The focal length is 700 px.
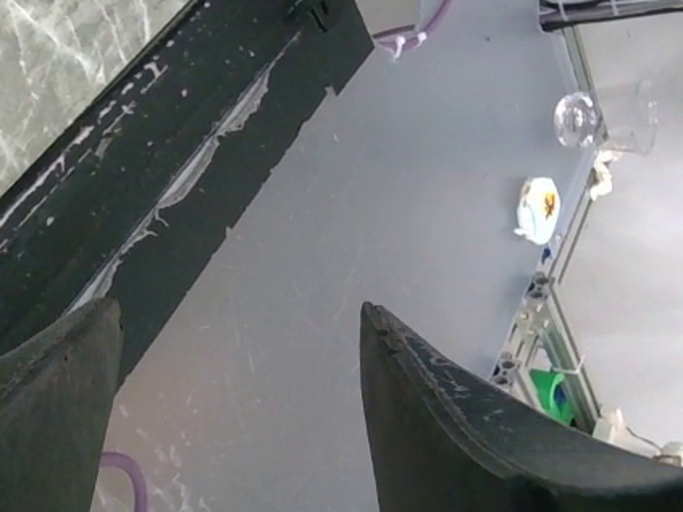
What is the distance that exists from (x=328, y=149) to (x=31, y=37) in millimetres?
243

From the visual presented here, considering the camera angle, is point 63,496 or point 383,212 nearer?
point 63,496

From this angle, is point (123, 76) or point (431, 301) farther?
point (431, 301)

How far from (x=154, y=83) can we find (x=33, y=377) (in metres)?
0.333

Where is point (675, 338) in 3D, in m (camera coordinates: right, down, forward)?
(0.595, 0.147, 1.326)

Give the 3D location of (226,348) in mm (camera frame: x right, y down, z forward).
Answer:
(-77, 60, 456)

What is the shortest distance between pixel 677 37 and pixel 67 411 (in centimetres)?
96.5

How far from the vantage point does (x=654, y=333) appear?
134.1cm

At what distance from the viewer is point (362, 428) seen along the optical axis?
0.585m

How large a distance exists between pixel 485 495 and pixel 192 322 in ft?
1.242

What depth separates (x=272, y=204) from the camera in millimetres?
481

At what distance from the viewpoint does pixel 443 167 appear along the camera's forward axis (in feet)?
2.171

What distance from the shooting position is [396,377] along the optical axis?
110 millimetres

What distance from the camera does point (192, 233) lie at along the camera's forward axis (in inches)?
16.64

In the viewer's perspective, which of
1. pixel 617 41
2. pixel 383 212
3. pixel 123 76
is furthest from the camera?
pixel 617 41

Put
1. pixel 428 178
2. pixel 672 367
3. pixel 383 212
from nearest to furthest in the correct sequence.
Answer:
pixel 383 212
pixel 428 178
pixel 672 367

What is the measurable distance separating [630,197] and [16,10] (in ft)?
3.259

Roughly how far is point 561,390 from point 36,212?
2.346ft

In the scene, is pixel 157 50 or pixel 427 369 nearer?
pixel 427 369

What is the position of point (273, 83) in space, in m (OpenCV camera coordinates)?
(-0.048, -0.118, 0.472)

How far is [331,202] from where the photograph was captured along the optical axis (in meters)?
0.534

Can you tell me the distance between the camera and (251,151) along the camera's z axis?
1.499 feet

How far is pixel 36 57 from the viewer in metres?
0.338
